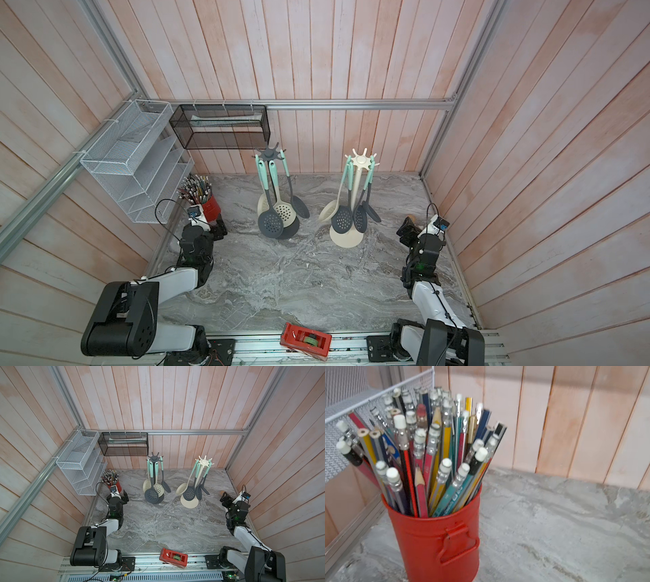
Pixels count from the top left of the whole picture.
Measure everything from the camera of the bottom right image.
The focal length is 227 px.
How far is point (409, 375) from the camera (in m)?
0.419
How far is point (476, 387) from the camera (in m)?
0.412
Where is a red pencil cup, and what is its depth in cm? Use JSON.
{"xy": [439, 550], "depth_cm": 20.4}
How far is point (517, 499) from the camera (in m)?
0.379
